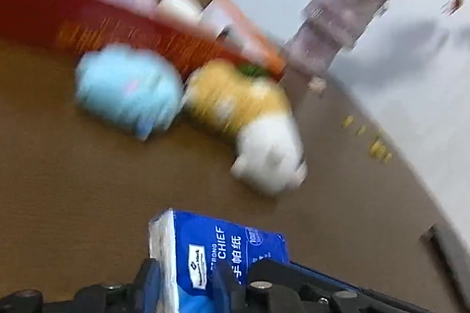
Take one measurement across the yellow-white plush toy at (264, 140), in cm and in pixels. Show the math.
True size ~ 13.8 cm
Edges: (207, 63), (298, 186)
Size in pixels = sqrt((298 - 207)**2 + (186 - 63)**2) = 153 px
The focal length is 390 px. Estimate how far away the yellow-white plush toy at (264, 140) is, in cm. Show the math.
Depth = focal length * true size / size in pixels = 390 * 13.8 / 153 = 35.2 cm
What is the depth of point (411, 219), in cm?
52.5
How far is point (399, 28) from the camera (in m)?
0.813
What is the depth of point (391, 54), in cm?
83.4
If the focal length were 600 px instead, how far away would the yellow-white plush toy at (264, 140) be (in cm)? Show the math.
Depth = focal length * true size / size in pixels = 600 * 13.8 / 153 = 54.1 cm
